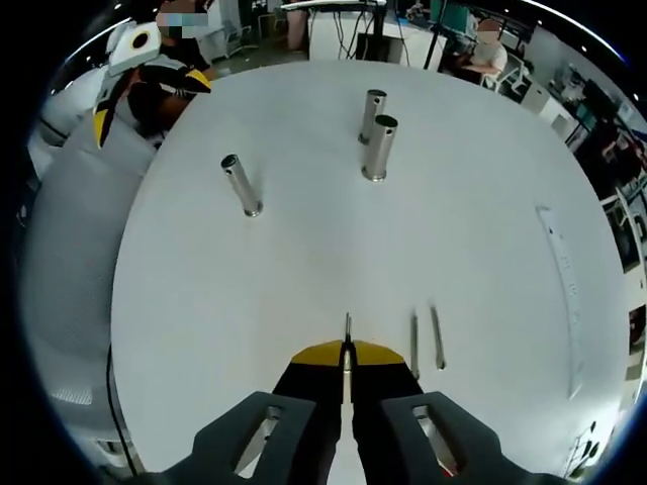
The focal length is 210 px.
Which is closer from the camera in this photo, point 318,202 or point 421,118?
point 318,202

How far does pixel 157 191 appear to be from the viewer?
199 millimetres

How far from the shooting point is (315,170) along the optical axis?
0.206 meters

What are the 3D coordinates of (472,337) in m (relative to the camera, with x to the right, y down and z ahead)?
(0.115, 0.076, 0.143)

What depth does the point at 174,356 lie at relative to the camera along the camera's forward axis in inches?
5.07

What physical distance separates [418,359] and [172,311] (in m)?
0.209

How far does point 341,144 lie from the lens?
0.731 feet

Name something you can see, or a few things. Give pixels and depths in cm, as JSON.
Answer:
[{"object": "thin cotter pin", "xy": [348, 325], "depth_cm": 14.8}]

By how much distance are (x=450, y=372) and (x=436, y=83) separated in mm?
527

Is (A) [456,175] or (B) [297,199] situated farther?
(A) [456,175]

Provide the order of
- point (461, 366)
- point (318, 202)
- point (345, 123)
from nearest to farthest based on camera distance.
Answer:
point (461, 366) → point (318, 202) → point (345, 123)

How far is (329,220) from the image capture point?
0.599 feet

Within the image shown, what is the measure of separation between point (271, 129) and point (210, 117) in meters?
0.140

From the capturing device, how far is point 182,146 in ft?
0.764

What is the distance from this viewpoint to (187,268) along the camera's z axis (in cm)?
16.2

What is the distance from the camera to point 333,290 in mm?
159

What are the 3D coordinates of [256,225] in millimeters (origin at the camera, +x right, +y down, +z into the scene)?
(-70, -19, 179)

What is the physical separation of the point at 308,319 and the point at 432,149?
23.8 centimetres
